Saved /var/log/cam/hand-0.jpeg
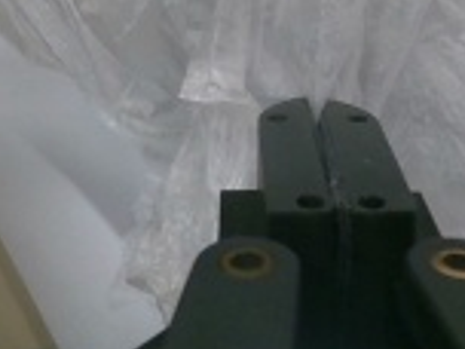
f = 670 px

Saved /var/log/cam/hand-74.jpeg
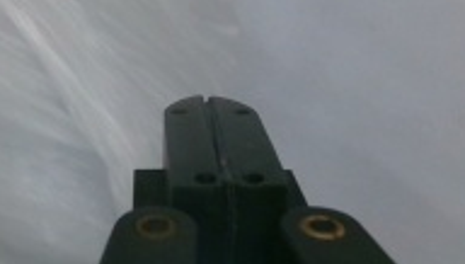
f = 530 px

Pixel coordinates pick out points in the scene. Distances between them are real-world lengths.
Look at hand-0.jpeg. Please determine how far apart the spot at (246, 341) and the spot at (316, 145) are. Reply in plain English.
It comes to 4.8 cm.
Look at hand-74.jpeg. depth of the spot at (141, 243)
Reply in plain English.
Roughly 6.7 cm from the viewpoint.
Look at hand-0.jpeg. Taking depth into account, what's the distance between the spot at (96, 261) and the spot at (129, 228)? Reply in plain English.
Roughly 2.1 cm in a straight line.
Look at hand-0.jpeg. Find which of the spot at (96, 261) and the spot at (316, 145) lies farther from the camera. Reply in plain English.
The spot at (96, 261), it's more distant.
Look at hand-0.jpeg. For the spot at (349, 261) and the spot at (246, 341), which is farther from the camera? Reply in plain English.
Probably the spot at (349, 261).
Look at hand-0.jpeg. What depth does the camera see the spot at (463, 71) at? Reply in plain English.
16.1 cm, roughly.
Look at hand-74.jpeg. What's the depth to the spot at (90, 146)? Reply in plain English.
Roughly 12.3 cm.
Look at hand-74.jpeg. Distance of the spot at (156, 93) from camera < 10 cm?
No.
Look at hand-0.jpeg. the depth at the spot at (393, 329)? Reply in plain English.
That's 8.1 cm.
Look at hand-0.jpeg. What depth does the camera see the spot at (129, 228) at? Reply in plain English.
It's 29.2 cm away.
